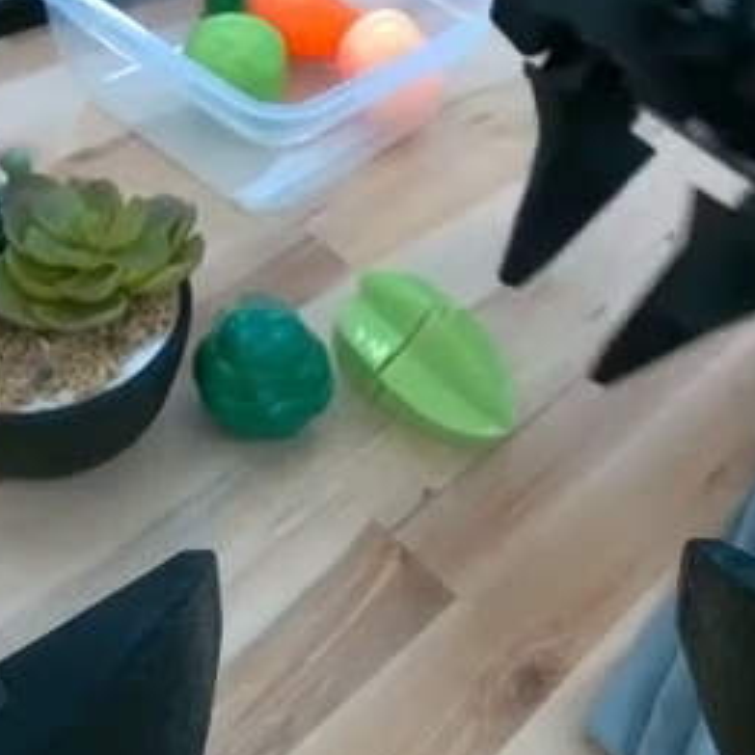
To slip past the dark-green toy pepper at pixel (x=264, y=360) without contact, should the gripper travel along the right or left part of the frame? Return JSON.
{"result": "right"}

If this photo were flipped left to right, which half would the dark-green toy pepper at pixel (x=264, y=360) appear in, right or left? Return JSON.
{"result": "right"}

